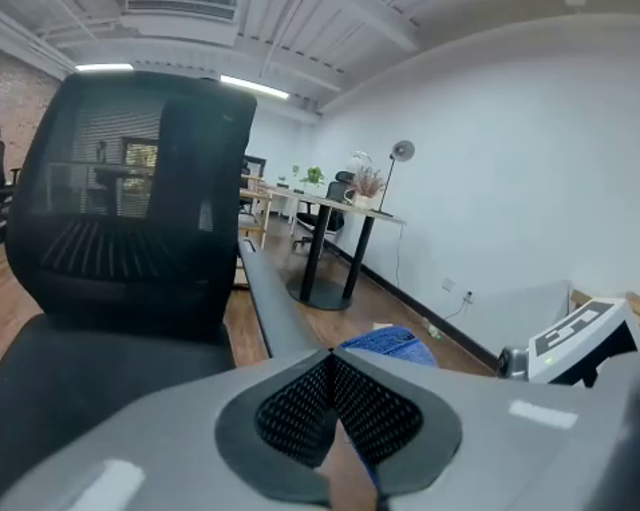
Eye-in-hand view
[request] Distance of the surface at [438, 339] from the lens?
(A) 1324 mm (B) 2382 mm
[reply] (A)
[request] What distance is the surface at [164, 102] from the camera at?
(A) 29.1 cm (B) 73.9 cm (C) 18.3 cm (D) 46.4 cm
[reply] (A)
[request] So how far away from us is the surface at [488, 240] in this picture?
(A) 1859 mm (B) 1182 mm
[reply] (B)
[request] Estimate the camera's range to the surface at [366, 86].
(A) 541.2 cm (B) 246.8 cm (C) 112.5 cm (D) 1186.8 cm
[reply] (B)
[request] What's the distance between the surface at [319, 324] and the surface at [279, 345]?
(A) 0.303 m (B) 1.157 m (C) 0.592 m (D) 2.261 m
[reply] (B)
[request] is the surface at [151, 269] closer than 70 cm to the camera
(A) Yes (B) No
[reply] (A)
